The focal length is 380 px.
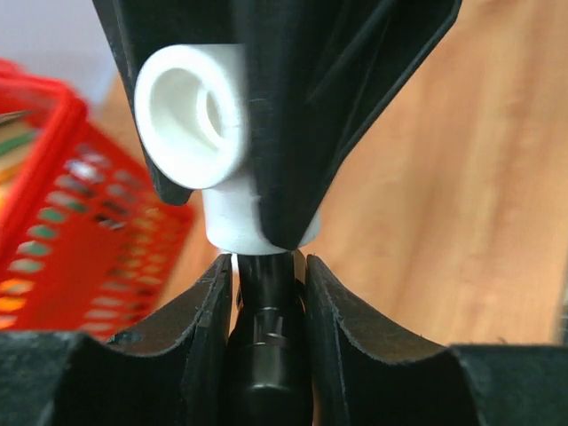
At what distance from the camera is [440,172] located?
0.403m

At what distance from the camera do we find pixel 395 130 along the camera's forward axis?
0.438m

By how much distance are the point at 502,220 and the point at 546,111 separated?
12.1 cm

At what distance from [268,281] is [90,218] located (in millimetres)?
291

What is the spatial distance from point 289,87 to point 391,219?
13.88 inches

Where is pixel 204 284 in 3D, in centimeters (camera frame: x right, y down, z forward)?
(-2.3, 2.0, 10.8)

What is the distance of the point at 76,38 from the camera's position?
2.081ft

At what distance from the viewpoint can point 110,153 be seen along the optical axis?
0.345m

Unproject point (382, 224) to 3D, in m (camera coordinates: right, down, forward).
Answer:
(0.104, 0.012, 0.408)

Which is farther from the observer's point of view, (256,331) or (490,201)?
(490,201)

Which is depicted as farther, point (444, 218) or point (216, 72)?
point (444, 218)

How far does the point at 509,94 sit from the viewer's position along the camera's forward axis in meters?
0.403

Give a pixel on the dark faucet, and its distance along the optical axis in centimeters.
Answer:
(268, 355), 10.3 centimeters

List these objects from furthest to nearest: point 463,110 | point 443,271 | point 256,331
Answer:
point 463,110
point 443,271
point 256,331

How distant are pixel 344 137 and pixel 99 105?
0.687m

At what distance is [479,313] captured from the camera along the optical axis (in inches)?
13.74

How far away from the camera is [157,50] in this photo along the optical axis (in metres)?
0.094

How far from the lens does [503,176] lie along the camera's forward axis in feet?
1.245
